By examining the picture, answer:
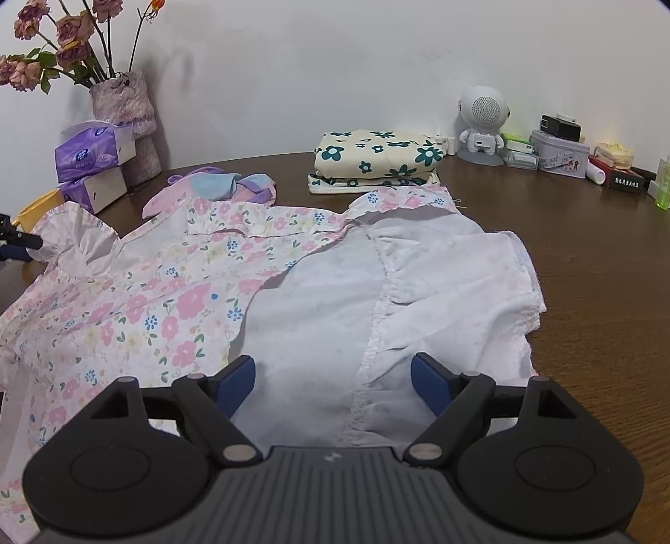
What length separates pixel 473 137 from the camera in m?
0.463

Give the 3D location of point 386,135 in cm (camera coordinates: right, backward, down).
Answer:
(6.8, -39.1, -18.1)

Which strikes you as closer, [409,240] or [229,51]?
[409,240]

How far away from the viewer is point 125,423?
0.182 feet

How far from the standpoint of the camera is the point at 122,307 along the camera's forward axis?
21.0cm

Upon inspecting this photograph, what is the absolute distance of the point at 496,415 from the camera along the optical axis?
0.256ft

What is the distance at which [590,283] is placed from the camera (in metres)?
0.204

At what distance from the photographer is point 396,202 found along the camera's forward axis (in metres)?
0.279

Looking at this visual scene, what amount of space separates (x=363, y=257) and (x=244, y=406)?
139mm

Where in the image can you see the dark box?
[624, 182]

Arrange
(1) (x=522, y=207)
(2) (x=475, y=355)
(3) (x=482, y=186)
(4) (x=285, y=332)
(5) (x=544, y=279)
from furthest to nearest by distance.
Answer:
(3) (x=482, y=186) > (1) (x=522, y=207) > (5) (x=544, y=279) > (4) (x=285, y=332) > (2) (x=475, y=355)

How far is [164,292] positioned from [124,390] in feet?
0.563

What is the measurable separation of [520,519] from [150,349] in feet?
0.671

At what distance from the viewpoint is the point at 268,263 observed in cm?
24.2

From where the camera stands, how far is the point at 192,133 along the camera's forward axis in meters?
0.583

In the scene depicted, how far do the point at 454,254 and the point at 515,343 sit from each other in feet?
0.255

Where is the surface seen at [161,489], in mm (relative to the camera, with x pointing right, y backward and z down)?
(-30, -39, 37)

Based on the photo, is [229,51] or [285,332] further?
[229,51]
